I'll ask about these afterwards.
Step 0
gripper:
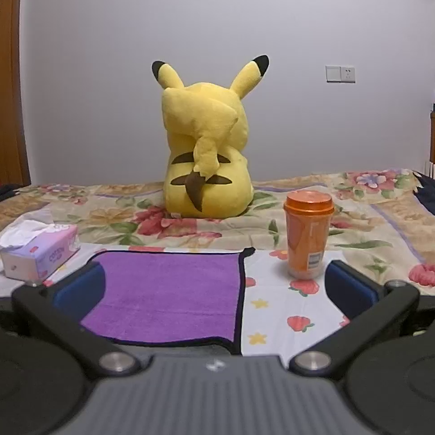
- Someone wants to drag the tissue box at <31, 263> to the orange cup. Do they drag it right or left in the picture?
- right
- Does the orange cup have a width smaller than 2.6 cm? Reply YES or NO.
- NO
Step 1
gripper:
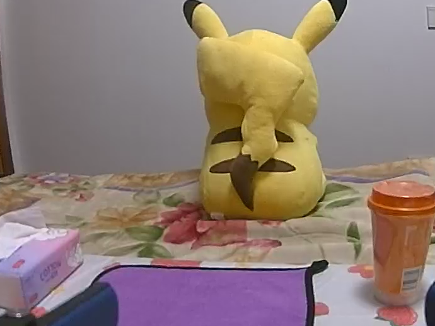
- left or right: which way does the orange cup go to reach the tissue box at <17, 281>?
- left
